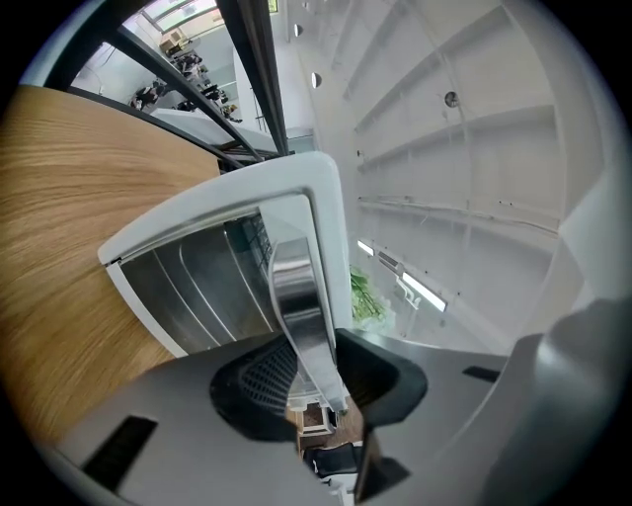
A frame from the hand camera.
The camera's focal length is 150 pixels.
Is the spot at pixel (x=359, y=227) or is the spot at pixel (x=363, y=162) the farther one from the camera?
[A] the spot at pixel (x=359, y=227)
[B] the spot at pixel (x=363, y=162)

A

Verify: the spot at pixel (x=378, y=167) has smaller depth from the camera than the spot at pixel (x=349, y=175).
[A] No
[B] Yes

B

depth of the spot at pixel (x=440, y=186)
[A] 3.3ft
[B] 4.9ft
[C] 10.5ft
[D] 7.1ft

D

How far from the spot at pixel (x=363, y=162) is the spot at pixel (x=378, y=167)?
[A] 3.4ft
[B] 1.7ft

A

